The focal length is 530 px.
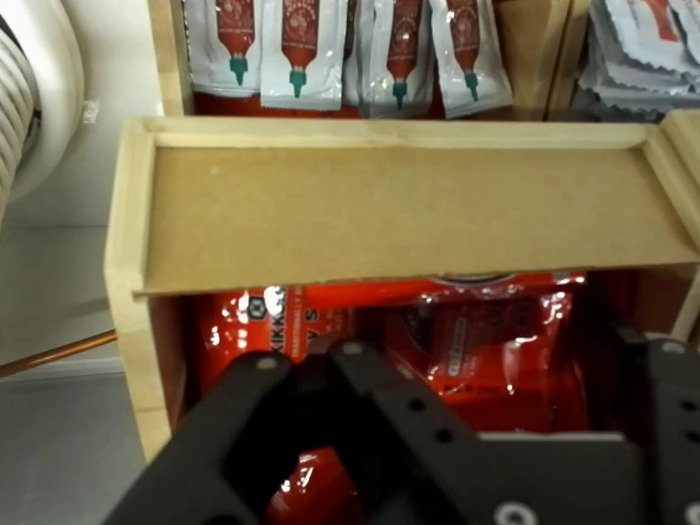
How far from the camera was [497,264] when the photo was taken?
0.445 feet

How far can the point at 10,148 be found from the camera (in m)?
0.224

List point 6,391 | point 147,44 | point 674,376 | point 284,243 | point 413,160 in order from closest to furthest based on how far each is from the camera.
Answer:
point 674,376 < point 284,243 < point 413,160 < point 147,44 < point 6,391

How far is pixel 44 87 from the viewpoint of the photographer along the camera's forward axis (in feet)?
0.803

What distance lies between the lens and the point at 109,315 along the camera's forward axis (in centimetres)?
34.3

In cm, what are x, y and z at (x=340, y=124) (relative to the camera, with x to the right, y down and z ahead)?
(-0.3, -3.9, 15.2)

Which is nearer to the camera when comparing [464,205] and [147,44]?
[464,205]

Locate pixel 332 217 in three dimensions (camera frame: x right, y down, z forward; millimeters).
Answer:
(-4, -12, 138)

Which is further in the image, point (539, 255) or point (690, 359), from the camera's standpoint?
point (539, 255)

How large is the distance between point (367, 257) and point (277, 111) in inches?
5.74

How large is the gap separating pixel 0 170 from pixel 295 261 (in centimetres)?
15.5

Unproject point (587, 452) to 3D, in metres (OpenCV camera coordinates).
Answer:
(0.041, 0.033, 0.090)

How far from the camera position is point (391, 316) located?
152 mm

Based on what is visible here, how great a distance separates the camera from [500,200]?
148mm

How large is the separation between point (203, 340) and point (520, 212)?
102 mm

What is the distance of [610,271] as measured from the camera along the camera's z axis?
0.174 m

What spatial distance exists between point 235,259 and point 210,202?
18mm

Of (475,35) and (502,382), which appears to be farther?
(475,35)

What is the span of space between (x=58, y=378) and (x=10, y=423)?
0.110 ft

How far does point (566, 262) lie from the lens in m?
0.139

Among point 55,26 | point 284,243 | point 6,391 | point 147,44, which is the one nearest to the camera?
point 284,243

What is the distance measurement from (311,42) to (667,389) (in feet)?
0.649

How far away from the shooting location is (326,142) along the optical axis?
0.150 metres
